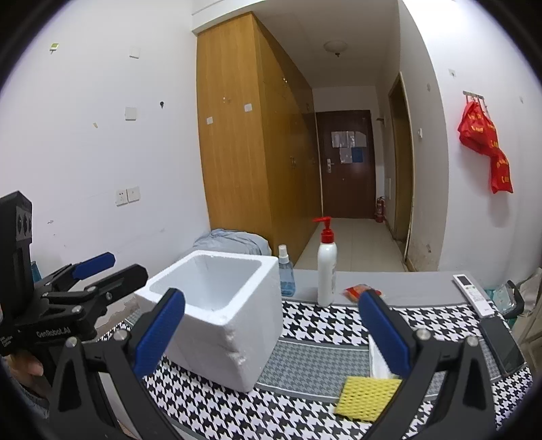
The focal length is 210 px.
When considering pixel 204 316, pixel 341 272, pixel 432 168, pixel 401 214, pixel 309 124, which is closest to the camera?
pixel 204 316

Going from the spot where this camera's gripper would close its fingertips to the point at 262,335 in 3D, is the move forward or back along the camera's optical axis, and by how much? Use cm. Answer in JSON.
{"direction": "forward", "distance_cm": 15.3}

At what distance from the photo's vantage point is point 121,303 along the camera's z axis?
0.970 meters

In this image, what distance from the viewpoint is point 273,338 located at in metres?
0.331

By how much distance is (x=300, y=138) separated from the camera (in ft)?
7.865

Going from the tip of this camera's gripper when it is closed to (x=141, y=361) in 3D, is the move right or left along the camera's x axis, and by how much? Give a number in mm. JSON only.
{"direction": "left", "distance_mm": 52}

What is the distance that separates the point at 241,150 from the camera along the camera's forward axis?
148.7 centimetres

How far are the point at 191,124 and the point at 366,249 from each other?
236.6cm

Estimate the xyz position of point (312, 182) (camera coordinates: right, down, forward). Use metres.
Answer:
(0.618, -0.726, 3.063)

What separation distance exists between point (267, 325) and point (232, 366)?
0.308 ft

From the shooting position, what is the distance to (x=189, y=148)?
1.487 m

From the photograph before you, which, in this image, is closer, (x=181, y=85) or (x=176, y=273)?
(x=176, y=273)

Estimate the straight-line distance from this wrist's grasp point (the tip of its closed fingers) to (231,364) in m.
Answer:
0.165

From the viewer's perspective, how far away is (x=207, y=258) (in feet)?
1.260

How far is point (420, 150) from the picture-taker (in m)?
1.357

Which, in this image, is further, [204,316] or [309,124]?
[309,124]

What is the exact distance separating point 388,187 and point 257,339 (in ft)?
11.049

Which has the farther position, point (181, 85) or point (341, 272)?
point (181, 85)

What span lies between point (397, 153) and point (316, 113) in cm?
187.5

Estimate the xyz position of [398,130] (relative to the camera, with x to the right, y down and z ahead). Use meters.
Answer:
(1.643, -1.294, 2.080)

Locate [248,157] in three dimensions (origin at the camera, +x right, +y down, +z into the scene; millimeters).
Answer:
(-170, -542, 1483)

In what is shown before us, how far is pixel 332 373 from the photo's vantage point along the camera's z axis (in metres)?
0.266

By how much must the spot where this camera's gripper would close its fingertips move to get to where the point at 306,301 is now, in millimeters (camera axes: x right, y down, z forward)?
(81, 132, 341)

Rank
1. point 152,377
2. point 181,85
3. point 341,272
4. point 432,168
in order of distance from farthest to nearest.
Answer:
point 181,85 → point 432,168 → point 341,272 → point 152,377

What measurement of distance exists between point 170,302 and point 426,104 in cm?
181.4

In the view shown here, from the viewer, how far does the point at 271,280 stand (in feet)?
1.032

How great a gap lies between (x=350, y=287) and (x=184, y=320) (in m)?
0.419
